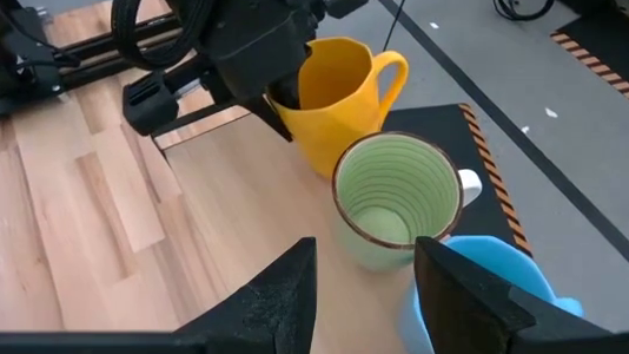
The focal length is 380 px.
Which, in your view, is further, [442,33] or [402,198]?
[442,33]

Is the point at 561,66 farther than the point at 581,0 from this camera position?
No

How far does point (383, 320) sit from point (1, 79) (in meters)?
0.619

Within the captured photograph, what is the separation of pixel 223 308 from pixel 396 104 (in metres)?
1.701

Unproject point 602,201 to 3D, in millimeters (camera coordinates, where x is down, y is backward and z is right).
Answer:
(96, -1448, 1148)

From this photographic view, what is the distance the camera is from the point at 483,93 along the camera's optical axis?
172.3 cm

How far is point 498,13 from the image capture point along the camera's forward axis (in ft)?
6.546

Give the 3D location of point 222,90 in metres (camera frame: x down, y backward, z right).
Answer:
(-0.061, -0.275, -0.065)

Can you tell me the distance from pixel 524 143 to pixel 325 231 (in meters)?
1.534

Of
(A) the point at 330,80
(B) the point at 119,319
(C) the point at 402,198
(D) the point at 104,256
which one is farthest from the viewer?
(D) the point at 104,256

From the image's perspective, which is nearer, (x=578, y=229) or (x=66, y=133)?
(x=66, y=133)

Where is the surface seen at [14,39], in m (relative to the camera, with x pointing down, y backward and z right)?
(-0.215, -0.626, -0.469)

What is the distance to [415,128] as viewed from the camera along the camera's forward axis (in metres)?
1.613

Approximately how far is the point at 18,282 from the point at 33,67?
0.325 m

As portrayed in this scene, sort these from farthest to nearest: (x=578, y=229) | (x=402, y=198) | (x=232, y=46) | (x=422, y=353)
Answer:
(x=578, y=229), (x=402, y=198), (x=422, y=353), (x=232, y=46)

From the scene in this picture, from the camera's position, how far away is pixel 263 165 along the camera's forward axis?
1.254 ft

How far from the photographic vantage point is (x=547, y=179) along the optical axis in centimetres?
149.4

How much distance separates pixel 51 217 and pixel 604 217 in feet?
5.677

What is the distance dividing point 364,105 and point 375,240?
10.5 centimetres

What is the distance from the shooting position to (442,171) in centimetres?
26.6

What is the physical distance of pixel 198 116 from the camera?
1.214ft

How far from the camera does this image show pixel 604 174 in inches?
59.47

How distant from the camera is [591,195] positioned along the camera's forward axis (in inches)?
57.50
